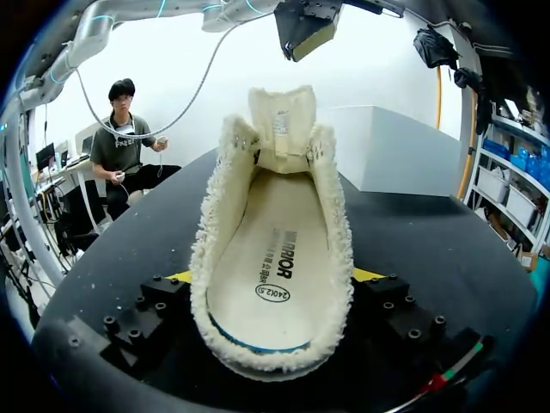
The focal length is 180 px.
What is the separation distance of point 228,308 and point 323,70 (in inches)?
61.89

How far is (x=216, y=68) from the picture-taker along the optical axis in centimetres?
110.7

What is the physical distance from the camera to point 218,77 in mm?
1151

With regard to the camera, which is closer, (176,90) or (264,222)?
(264,222)

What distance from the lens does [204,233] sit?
0.085 metres

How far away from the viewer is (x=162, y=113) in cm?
125.9

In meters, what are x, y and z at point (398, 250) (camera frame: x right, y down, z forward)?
(0.122, 0.046, 0.148)

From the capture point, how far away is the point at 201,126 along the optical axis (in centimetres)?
136.4

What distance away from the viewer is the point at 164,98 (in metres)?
1.192

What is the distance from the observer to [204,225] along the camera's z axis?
0.283 feet

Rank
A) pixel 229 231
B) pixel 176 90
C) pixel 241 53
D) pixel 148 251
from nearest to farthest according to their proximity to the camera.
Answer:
pixel 229 231 < pixel 148 251 < pixel 241 53 < pixel 176 90

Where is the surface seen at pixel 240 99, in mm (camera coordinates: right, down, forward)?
(-295, -849, 1258)

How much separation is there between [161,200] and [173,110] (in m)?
1.529

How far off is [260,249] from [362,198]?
0.668 ft

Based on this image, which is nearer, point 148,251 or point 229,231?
point 229,231

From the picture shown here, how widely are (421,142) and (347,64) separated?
1356 mm

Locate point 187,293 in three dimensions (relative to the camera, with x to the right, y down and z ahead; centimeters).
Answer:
(-4.4, 4.3, 7.3)

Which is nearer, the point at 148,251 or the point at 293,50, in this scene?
the point at 293,50

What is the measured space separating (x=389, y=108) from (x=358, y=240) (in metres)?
1.618

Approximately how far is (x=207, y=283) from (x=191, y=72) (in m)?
1.696

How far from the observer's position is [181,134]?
1.386 metres

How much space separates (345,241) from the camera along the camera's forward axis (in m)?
0.086

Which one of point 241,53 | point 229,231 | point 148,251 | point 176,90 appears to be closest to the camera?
point 229,231
